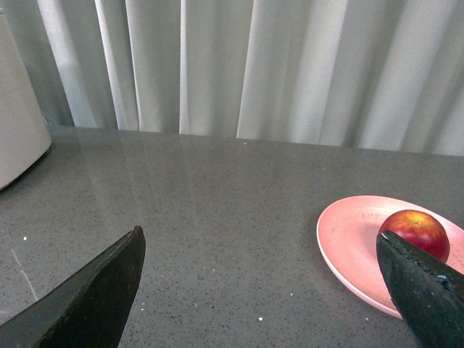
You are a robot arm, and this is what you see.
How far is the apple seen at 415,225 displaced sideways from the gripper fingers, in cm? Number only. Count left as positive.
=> -22.1
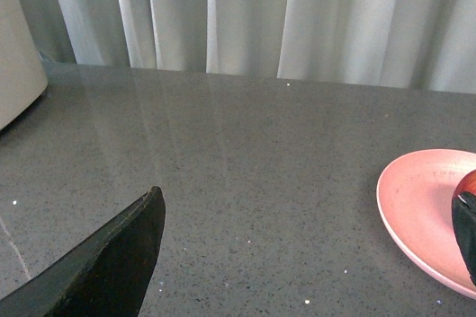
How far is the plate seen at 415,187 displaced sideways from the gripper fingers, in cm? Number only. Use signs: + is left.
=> -17.5
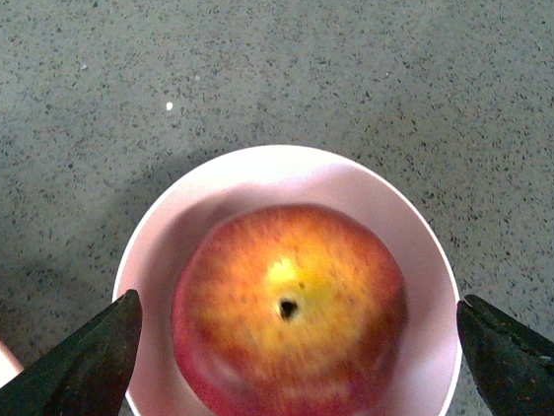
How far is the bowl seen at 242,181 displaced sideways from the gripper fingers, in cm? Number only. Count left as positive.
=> +1.5
